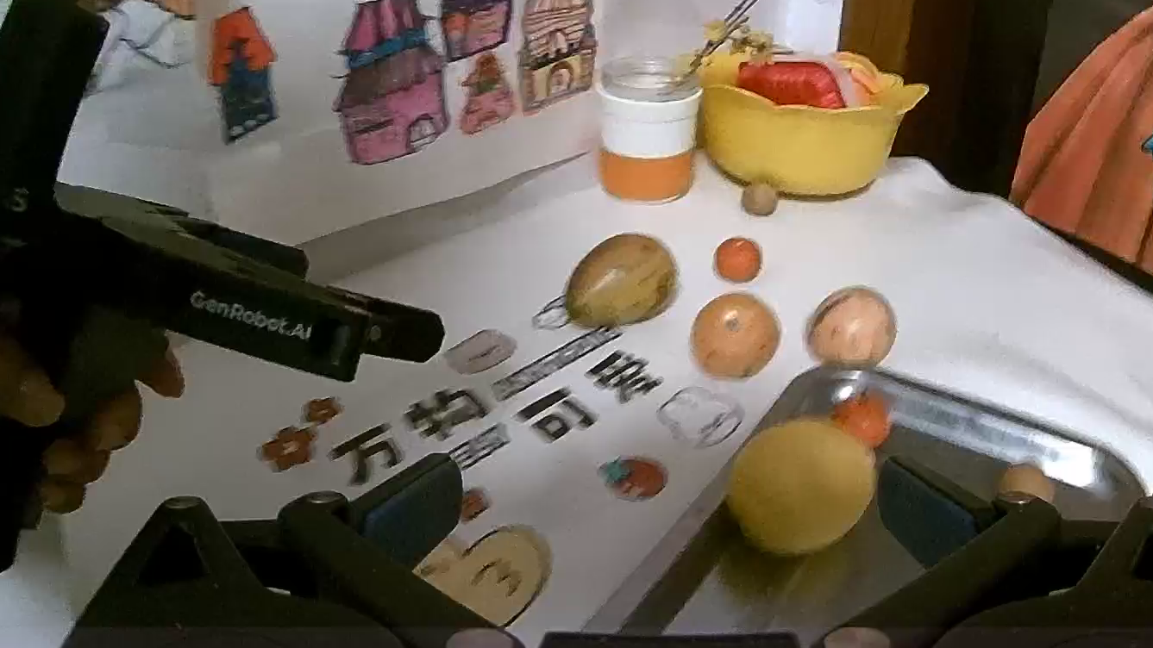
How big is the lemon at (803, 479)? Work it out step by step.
True span ≈ 5.9 cm
Edges: (755, 546), (841, 428)
Apparent span = sqrt((841 - 755)^2 + (546 - 428)^2) = 146 px
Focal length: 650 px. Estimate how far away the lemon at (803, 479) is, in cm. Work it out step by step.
Depth = focal length * true span / apparent span = 650 * 5.9 / 146 = 26.3 cm
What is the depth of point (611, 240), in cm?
37.8
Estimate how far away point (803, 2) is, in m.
0.65
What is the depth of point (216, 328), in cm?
13.9
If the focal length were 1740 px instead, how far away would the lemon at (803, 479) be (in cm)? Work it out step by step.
Depth = focal length * true span / apparent span = 1740 * 5.9 / 146 = 70.3 cm
